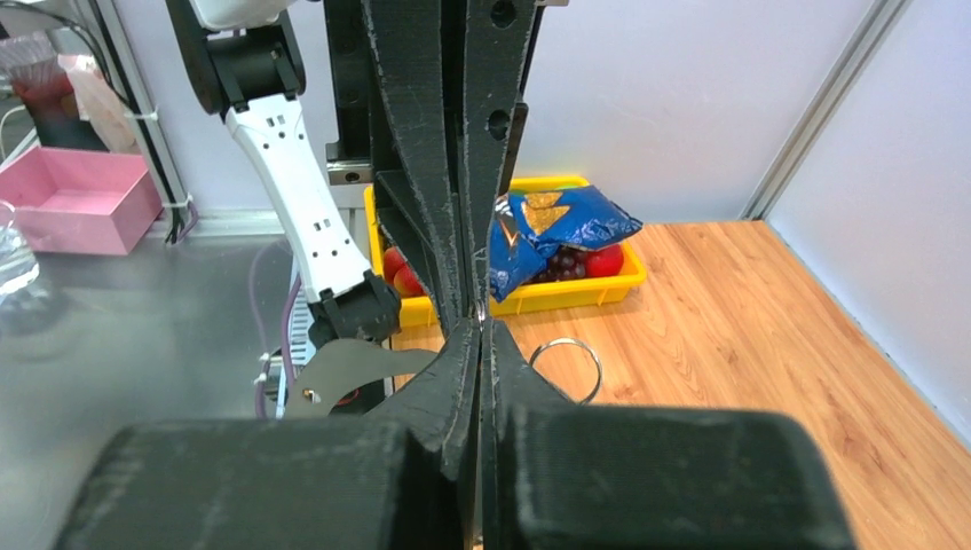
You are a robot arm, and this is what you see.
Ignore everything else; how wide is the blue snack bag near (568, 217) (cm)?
14.5 cm
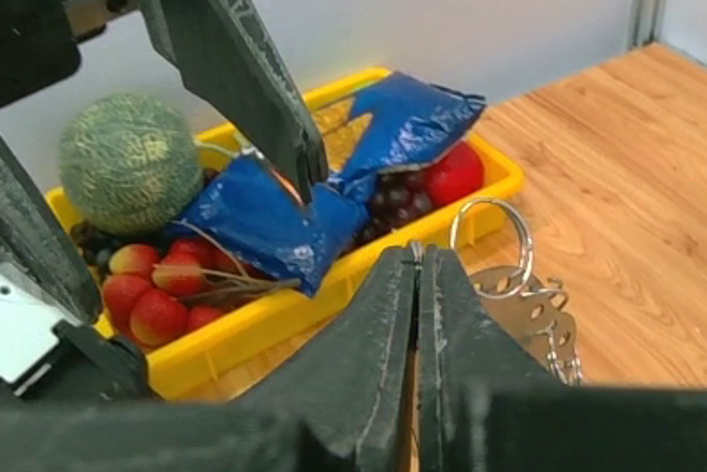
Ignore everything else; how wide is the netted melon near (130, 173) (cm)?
10.3 cm
